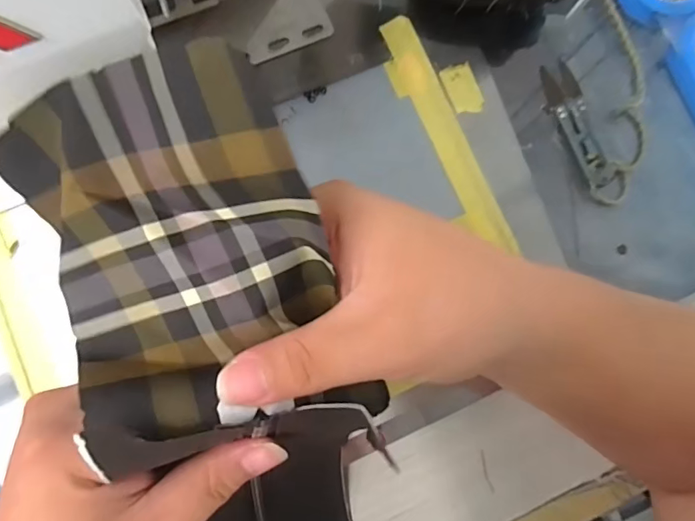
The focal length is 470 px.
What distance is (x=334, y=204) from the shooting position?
174 millimetres

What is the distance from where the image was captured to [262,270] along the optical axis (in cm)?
17.3

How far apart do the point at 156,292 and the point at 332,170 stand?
202 mm

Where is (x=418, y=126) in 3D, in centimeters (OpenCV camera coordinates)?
(5.3, -10.2, 36.2)

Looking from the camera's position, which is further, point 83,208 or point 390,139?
point 390,139

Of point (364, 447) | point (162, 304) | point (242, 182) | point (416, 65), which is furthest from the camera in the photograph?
point (416, 65)

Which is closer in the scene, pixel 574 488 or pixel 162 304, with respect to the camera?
pixel 162 304

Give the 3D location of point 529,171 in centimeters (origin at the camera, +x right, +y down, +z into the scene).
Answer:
(13.7, -6.7, 36.3)

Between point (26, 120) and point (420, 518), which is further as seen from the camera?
point (420, 518)

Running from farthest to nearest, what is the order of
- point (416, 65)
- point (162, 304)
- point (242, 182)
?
point (416, 65), point (162, 304), point (242, 182)

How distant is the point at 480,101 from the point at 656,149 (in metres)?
0.14

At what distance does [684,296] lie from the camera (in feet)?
1.23

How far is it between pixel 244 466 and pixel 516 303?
5.09 inches

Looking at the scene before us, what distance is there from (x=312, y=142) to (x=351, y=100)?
4.6 centimetres

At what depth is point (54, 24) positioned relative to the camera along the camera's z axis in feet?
0.47

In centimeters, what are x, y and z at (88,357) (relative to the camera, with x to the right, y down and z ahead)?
(-10.0, 3.7, 17.9)

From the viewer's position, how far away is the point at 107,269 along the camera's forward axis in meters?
0.17

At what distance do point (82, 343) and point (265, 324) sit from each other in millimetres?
73

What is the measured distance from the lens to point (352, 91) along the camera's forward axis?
36.2 cm

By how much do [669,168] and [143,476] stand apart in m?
0.41

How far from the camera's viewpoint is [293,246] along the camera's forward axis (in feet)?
0.58

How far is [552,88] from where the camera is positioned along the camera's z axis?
37.6cm

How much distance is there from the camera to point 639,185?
371mm
